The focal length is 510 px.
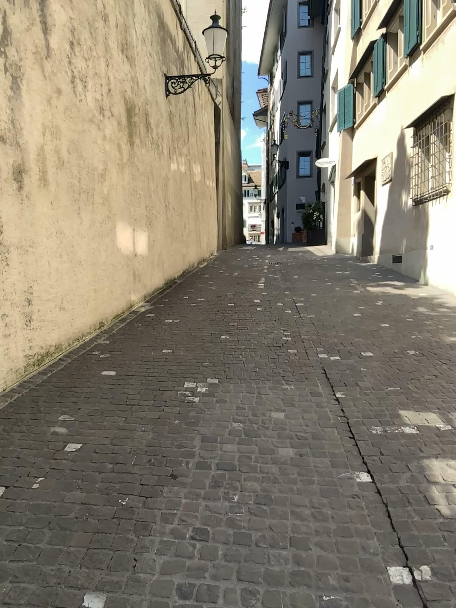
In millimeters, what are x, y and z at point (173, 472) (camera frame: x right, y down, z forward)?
(-305, 936, 2787)

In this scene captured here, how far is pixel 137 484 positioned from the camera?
2.65 meters

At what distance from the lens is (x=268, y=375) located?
4461 mm

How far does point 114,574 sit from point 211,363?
9.33 feet

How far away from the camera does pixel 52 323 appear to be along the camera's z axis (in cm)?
460

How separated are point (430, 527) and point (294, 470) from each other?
0.77 m

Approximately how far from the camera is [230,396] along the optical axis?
3947mm

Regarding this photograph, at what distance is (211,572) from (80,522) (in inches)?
26.1

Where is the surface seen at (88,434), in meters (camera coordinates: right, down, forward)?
(-0.88, 0.83, 3.17)

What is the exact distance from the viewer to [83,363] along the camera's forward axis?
4645 mm

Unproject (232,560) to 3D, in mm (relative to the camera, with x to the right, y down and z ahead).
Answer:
(16, 1071, 2104)

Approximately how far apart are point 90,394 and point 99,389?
0.40 feet

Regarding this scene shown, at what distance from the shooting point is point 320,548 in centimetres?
220

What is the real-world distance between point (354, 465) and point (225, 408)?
1.09 meters

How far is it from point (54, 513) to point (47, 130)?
3580 millimetres

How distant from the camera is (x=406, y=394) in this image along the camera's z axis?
397cm

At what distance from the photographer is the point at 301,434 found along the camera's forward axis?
3314 mm

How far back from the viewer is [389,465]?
2.92 m
